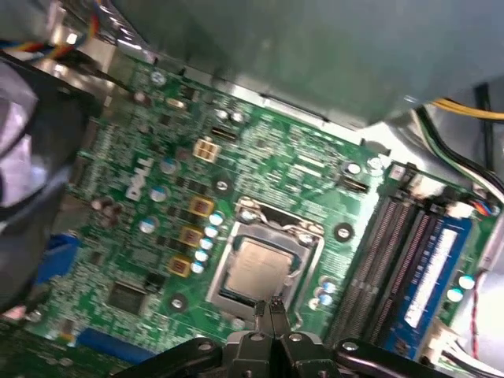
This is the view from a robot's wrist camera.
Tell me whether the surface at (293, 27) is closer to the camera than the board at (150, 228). yes
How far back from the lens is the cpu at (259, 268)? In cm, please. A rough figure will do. Roughly 18 centimetres.
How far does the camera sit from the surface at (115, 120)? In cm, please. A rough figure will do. Maybe 17 centimetres.
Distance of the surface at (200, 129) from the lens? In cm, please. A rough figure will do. Its depth is about 18 centimetres.
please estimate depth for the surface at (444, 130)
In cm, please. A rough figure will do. The depth is 19 centimetres.
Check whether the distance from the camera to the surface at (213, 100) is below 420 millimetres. yes
